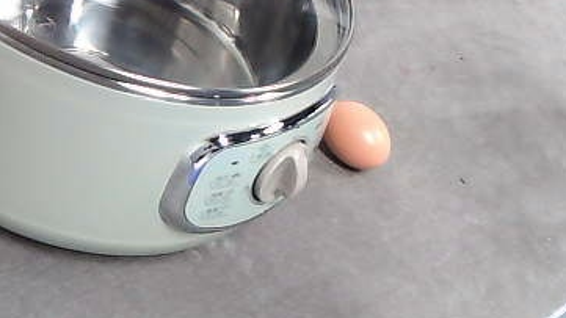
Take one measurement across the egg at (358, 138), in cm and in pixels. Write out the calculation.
Real size ≈ 4.8 cm
Edges: (349, 166), (369, 107)
Apparent size = √((369 - 349)² + (166 - 107)²) = 62 px
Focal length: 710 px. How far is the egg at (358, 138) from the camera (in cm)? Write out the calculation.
Depth = focal length · real size / apparent size = 710 · 4.8 / 62 = 55.0 cm
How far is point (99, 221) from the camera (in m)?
0.35
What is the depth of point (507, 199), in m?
0.60
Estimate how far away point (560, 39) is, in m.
0.84
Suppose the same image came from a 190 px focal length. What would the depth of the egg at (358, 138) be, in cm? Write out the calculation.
Depth = focal length · real size / apparent size = 190 · 4.8 / 62 = 14.7 cm
